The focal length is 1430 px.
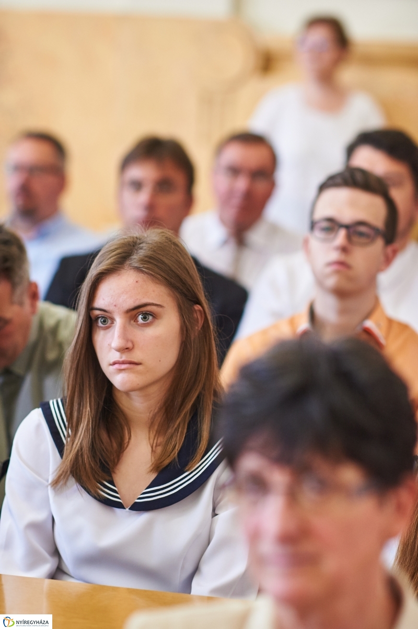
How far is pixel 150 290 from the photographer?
8.72 feet

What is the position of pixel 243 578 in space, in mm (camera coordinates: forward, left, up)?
(2518, -61, -462)

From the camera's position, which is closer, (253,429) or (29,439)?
(253,429)

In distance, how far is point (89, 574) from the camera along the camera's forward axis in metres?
2.61

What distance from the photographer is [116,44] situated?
1016 cm

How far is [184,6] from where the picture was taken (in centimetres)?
994

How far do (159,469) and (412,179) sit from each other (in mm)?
2800

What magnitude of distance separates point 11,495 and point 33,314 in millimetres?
1055

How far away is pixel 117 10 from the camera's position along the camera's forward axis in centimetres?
1009

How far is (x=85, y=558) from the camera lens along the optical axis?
8.52 feet

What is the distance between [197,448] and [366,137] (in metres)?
2.89

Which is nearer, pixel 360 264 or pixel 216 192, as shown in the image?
pixel 360 264

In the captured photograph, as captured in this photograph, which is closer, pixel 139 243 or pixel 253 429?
pixel 253 429

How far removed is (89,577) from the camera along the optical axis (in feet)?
8.55

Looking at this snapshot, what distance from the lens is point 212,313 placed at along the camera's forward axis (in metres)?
3.35

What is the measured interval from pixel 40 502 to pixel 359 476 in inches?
59.8

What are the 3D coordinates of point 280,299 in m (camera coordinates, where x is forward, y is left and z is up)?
(4.97, -0.25, 0.05)

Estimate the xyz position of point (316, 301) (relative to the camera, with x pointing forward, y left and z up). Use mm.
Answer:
(4098, -307, 37)

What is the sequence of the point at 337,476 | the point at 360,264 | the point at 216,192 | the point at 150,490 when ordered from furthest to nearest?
the point at 216,192 → the point at 360,264 → the point at 150,490 → the point at 337,476

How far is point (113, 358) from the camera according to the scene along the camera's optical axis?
8.52 feet

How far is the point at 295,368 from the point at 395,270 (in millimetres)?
4314

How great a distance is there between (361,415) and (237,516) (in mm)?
1317

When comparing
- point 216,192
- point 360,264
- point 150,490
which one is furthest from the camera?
point 216,192
